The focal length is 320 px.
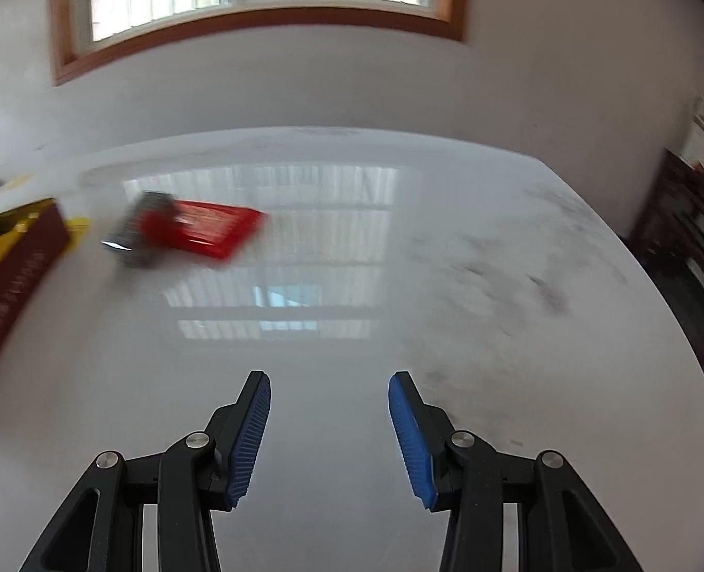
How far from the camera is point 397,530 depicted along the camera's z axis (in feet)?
0.345

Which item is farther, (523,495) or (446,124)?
(446,124)

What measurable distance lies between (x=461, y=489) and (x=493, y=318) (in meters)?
0.154

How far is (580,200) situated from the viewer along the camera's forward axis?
390mm

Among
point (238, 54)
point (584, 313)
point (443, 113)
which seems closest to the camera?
point (584, 313)

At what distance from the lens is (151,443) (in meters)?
0.119

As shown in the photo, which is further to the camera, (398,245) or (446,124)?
(446,124)

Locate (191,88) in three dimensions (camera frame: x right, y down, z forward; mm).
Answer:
(-520, -674, 814)

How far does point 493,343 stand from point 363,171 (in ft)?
0.805

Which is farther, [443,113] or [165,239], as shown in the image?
[443,113]

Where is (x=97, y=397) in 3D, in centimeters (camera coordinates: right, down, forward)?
(-14.4, 6.3, 12.9)

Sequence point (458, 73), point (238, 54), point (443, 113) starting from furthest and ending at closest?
point (443, 113) > point (458, 73) > point (238, 54)

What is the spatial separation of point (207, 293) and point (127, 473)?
0.150m

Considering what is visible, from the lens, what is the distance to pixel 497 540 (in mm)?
42

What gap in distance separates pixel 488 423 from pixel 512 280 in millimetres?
127

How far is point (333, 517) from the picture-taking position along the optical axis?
10.8 centimetres

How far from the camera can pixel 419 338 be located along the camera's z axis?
182mm

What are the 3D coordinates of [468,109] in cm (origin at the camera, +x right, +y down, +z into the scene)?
(43.0, -63.5, 96.2)

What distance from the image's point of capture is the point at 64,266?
203 mm

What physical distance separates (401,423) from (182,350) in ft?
0.428

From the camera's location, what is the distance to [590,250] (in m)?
0.284

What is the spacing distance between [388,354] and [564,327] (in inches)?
5.56

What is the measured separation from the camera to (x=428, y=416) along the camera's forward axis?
0.089m
